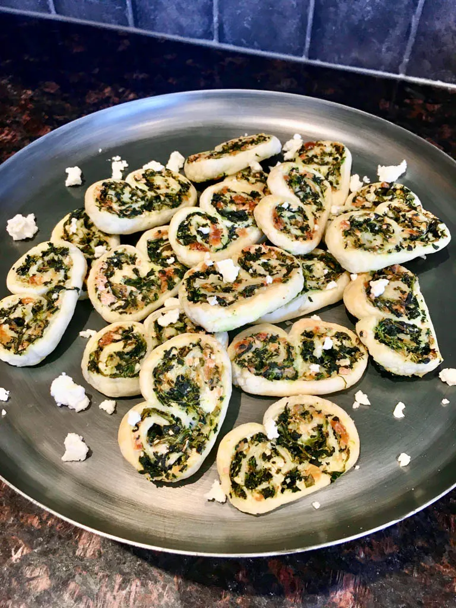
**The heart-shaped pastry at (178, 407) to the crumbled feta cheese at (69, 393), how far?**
0.053 meters

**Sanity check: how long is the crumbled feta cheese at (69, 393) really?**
0.020 meters

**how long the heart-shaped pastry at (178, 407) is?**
0.069 meters

